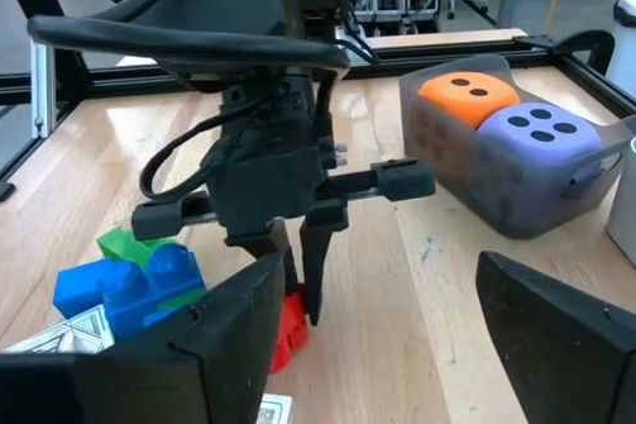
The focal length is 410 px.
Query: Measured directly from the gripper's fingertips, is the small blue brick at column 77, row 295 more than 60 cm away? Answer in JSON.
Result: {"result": false}
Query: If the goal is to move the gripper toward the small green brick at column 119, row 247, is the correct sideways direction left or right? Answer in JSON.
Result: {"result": "left"}
